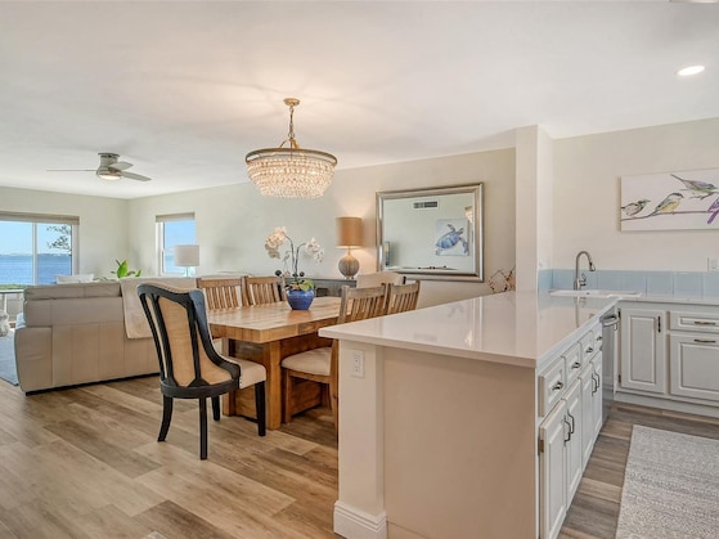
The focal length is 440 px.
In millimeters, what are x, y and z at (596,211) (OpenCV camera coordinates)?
(2160, -529, 4093)

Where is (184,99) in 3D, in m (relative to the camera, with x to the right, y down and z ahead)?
(-1.28, -1.24, 3.17)

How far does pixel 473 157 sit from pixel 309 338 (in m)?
2.75

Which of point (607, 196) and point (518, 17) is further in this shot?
point (607, 196)

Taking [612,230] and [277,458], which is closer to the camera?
[277,458]

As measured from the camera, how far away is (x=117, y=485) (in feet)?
7.22

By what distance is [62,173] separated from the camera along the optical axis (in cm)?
590

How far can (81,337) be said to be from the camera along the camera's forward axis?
3871 millimetres

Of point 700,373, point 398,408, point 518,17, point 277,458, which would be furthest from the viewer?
point 700,373

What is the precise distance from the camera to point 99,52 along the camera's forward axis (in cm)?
242

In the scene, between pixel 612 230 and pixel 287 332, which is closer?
pixel 287 332

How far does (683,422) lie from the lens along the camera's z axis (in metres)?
3.24

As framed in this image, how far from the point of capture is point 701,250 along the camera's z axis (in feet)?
12.1

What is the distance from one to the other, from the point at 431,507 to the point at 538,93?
2734 millimetres

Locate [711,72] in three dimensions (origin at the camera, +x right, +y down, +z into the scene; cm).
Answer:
(218, -122, 280)

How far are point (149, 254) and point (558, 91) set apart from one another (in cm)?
755

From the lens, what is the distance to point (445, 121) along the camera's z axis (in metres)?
3.72

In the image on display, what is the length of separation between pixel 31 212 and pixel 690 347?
9.08 m

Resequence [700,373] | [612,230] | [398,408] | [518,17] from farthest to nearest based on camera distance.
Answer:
[612,230], [700,373], [518,17], [398,408]

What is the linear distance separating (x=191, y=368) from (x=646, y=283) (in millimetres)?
3748

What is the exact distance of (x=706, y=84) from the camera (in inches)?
117

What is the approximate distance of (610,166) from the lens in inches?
158

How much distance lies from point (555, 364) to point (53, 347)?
13.1ft
